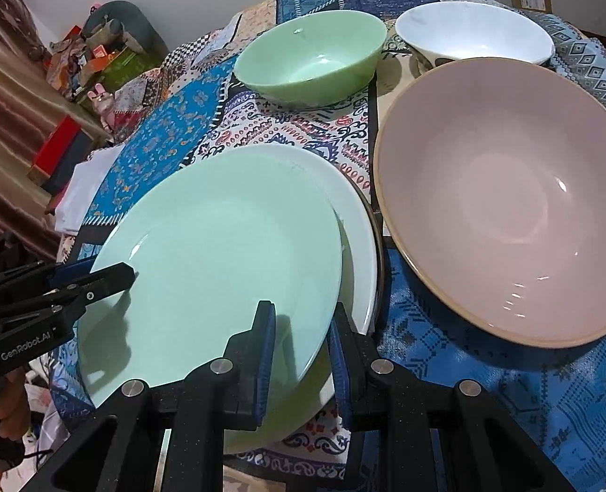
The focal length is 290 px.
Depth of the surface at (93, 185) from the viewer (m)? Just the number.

0.68

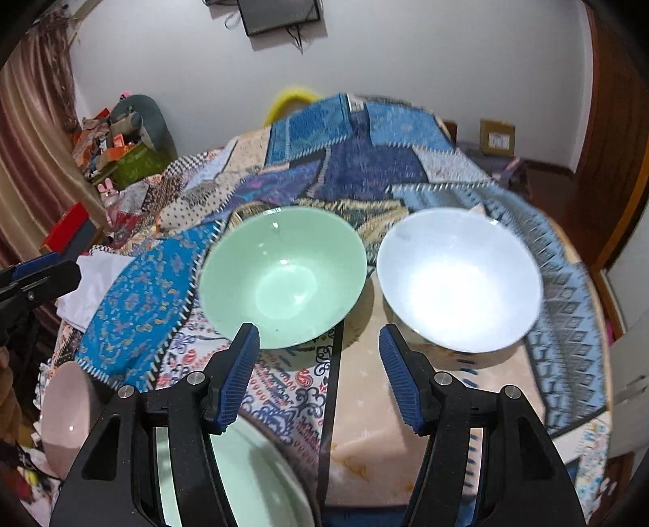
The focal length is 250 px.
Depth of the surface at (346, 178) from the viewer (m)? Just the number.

0.40

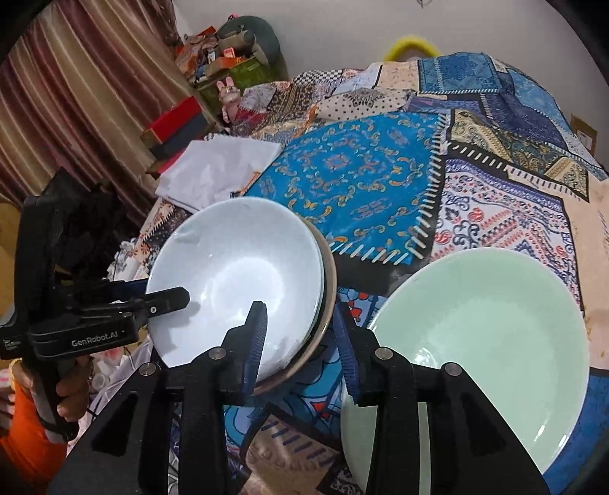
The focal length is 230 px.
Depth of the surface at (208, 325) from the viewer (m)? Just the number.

0.17

